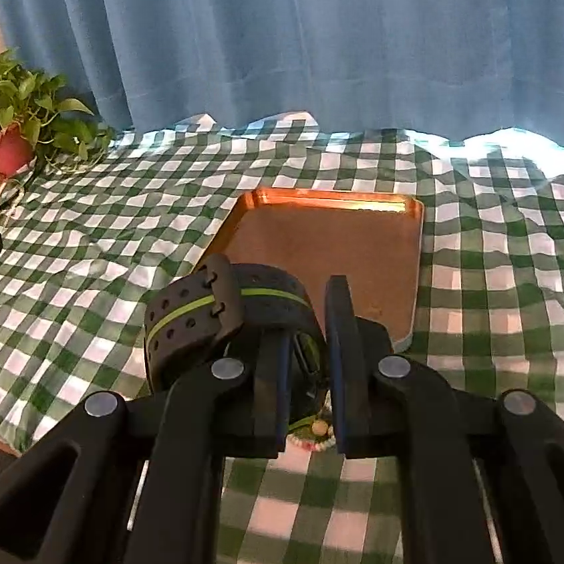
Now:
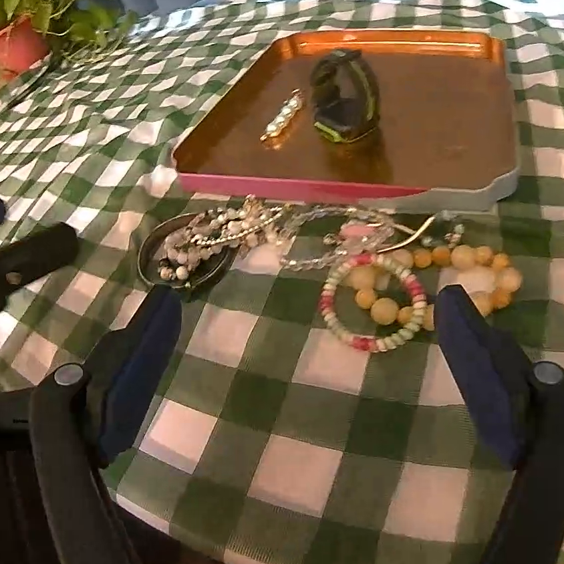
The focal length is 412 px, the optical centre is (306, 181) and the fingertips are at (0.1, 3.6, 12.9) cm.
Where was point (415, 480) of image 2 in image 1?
[338, 518]
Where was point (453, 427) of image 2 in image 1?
[359, 491]
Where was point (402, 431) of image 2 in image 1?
[331, 493]
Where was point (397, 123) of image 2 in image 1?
[333, 277]
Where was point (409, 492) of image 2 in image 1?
[336, 525]
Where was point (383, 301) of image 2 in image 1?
[319, 421]
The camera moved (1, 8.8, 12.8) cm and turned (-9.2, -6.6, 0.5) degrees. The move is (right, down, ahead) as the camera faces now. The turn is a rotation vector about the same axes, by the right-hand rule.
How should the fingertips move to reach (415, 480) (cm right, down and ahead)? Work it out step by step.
Same point in image 1: (338, 518)
Lens distortion: too large to triangulate
Depth by eye ≈ 12.5 cm
Right of the camera ≈ 4.2 cm
Down from the camera ≈ 11.6 cm
From the fingertips = (right, down, depth) - fingertips = (4.2, 11.6, 12.5) - (0.1, 3.6, 12.9) = (4.1, 8.0, -0.4) cm
Between the fingers? no
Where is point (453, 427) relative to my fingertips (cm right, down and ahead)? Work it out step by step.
Same point in image 1: (359, 491)
Lens distortion: too large to triangulate
Depth by eye ≈ 13.7 cm
Right of the camera ≈ 5.9 cm
Down from the camera ≈ 9.9 cm
From the fingertips = (right, down, depth) - fingertips = (5.9, 9.9, 13.7) - (0.1, 3.6, 12.9) = (5.8, 6.3, 0.8) cm
Between the fingers? no
